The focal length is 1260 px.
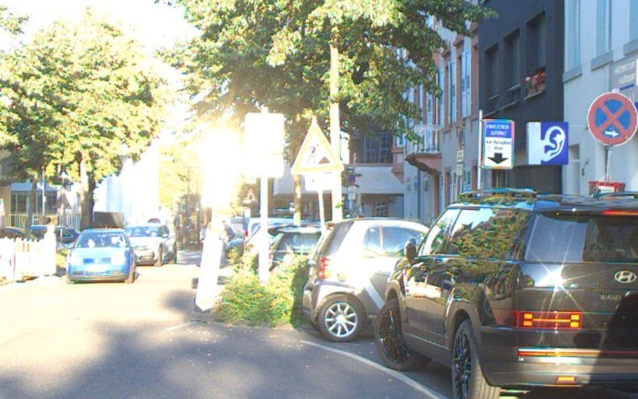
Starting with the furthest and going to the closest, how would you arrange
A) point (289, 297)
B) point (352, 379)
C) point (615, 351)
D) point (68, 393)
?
point (289, 297) > point (352, 379) > point (68, 393) > point (615, 351)

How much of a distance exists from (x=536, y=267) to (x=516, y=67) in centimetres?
2278

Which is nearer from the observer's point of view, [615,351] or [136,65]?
[615,351]

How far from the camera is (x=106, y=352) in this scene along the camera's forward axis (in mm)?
14278

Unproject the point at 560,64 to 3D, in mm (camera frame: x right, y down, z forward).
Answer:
(5137, -2740, 26702)

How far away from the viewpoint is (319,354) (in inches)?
561

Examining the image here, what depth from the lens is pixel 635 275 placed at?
30.5 ft

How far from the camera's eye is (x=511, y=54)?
31.8m

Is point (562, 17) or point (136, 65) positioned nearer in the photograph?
point (562, 17)

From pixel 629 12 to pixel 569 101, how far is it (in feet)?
14.0

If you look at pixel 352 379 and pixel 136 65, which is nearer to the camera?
pixel 352 379

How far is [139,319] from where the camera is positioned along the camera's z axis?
2000cm

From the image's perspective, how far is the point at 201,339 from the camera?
53.1 feet

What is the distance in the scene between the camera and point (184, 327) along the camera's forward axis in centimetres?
1844

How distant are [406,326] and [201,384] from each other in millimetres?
2265

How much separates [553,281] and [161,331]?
8.99m

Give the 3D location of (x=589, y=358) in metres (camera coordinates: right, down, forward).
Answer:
(1.99, 1.12, 9.23)

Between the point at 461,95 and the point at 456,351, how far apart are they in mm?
29795

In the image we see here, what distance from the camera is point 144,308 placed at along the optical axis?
902 inches

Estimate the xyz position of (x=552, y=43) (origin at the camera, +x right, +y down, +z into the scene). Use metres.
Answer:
(4.99, -3.19, 26.91)

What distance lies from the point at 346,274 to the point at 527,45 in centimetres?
1454

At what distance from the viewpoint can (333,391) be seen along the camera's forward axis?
11130mm

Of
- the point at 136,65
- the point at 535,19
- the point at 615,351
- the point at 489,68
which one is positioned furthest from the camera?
the point at 136,65
